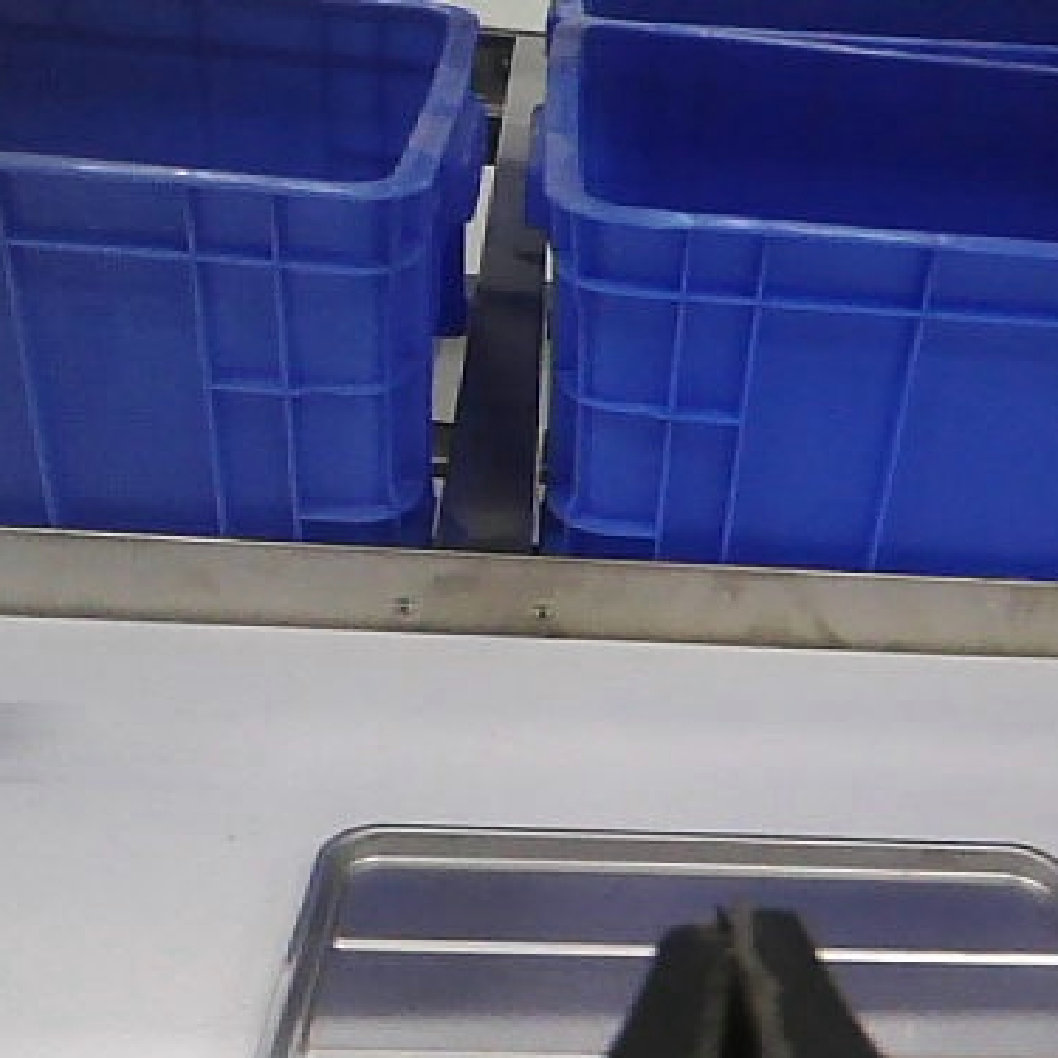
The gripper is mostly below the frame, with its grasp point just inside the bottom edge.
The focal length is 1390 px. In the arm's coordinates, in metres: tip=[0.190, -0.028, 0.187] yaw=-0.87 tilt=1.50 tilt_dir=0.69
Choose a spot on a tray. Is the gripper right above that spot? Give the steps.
Tray: at (492, 1019)
Where the gripper would land: below the image
Gap right in the image ≈ -0.054 m
Gap up in the image ≈ 0.205 m
Image right, in the arm's axes = (cos(yaw), sin(yaw)) = (cos(-0.87), sin(-0.87)) = (0.645, -0.764)
Image up, in the arm's axes = (-sin(yaw), cos(yaw)) = (0.764, 0.645)
Move = gap right × image right + gap up × image up = -0.054 × (0.645, -0.764) + 0.205 × (0.764, 0.645) = (0.122, 0.173) m
Goal = tip + move = (0.190, -0.028) + (0.122, 0.173) = (0.312, 0.145) m
Length of the move = √(0.122² + 0.173²) = 0.212 m
Lined up (within 0.02 m)? 0.212 ≥ 0.02, so no
